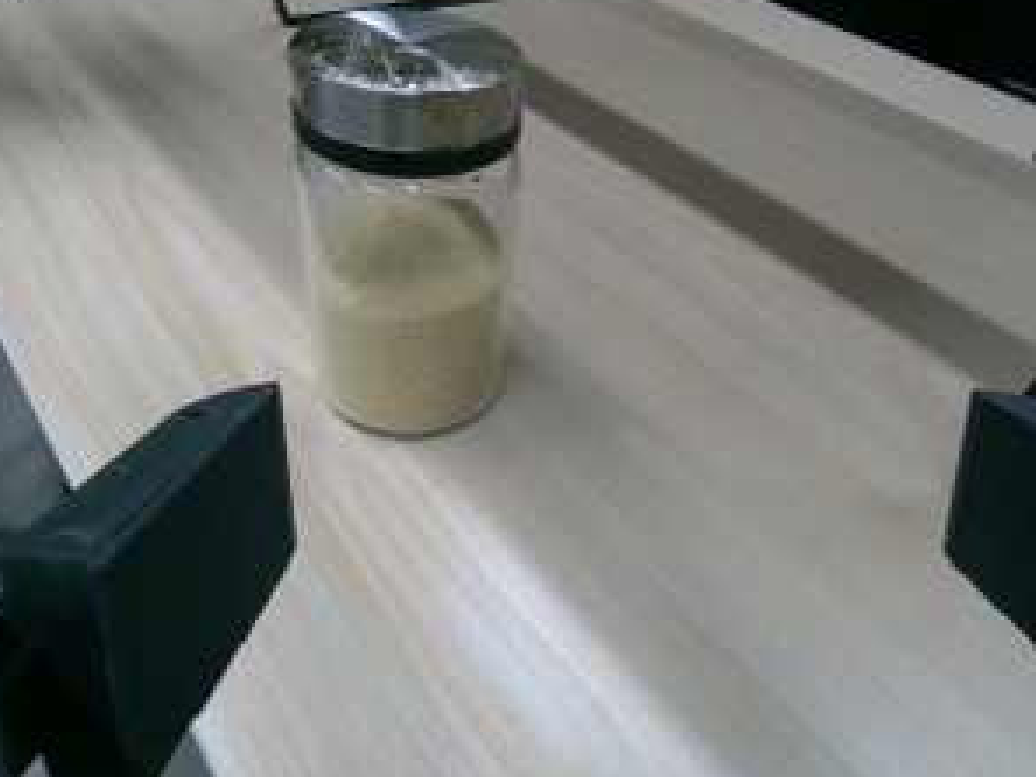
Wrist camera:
Question: Longest visible extent of the jar? Measure in cm. Format: JSON
Answer: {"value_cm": 14.1}

Question: Would a ruler show the jar as wider than 5 centimeters? Format: JSON
Answer: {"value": true}

Question: Find the depth of the jar. Measure in cm. Format: JSON
Answer: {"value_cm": 21.8}

